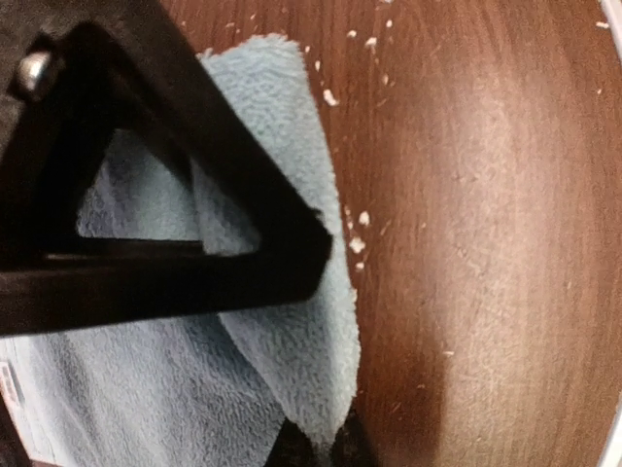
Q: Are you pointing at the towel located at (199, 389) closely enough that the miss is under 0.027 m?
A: No.
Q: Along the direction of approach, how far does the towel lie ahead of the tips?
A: 0.010 m.
